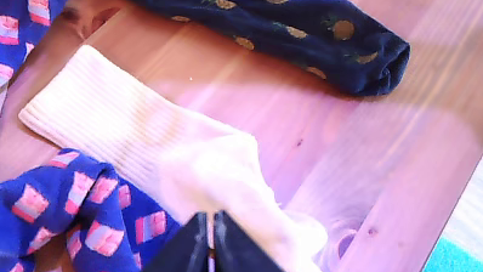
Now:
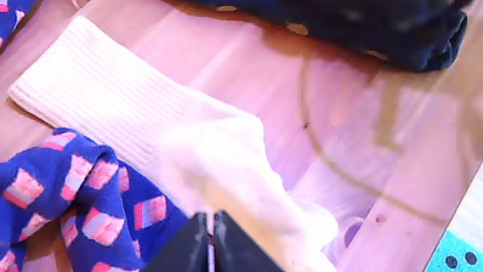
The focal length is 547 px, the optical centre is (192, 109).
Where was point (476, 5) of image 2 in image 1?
[464, 25]
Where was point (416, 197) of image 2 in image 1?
[408, 209]
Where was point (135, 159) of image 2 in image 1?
[136, 176]
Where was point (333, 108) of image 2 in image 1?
[325, 126]
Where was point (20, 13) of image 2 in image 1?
[29, 46]
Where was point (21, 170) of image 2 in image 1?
[27, 186]
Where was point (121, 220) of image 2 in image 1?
[121, 232]
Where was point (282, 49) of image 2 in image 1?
[275, 72]
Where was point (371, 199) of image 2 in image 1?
[364, 212]
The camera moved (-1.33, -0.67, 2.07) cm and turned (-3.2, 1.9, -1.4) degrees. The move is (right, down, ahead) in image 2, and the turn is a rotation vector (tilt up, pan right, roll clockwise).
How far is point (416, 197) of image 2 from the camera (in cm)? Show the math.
In image 1: (408, 209)
Lens distortion: small
With the camera's turn undone = (408, 209) rotated by (3.2, -1.9, 1.4) degrees = (383, 182)
Parallax in x = 383 - 416 = -33 px
Pixels from centre = 383 - 192 = 191 px
Depth = (focal length × move right - pixels from centre × move ahead) / parallax = (547 × (-1.33) - 191 × 2.07) / (-33) = (-727.51 - 395.37) / (-33) = -1122.88 / (-33) = 34.0 cm
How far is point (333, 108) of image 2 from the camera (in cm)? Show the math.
In image 1: (325, 126)
Lens distortion: small
With the camera's turn undone = (325, 126) rotated by (3.2, -1.9, 1.4) degrees = (306, 98)
Parallax in x = 306 - 333 = -27 px
Pixels from centre = 306 - 192 = 114 px
Depth = (focal length × move right - pixels from centre × move ahead) / parallax = (547 × (-1.33) - 114 × 2.07) / (-27) = (-727.51 - 235.98) / (-27) = -963.49 / (-27) = 35.7 cm
